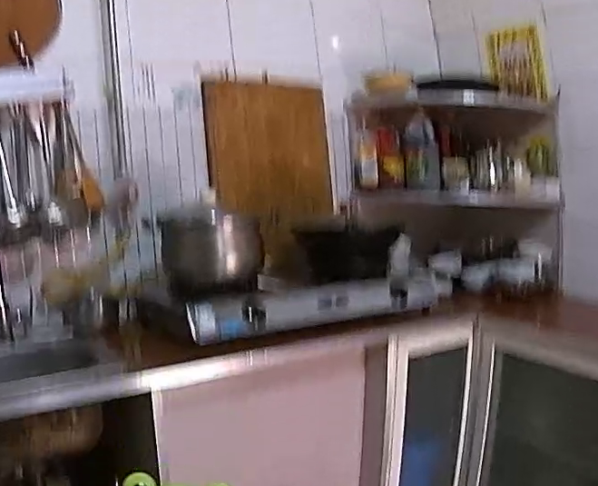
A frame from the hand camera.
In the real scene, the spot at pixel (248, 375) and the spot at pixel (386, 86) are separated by 3.8 ft, point to point.
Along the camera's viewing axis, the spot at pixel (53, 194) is 4.4 ft out.
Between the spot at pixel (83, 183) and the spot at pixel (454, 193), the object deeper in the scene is the spot at pixel (454, 193).
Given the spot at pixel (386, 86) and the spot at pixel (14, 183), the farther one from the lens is the spot at pixel (386, 86).
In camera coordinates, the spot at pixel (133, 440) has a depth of 3.4 ft.
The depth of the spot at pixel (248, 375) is 3.7 ft.
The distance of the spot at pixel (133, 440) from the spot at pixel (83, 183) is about 2.3 ft.
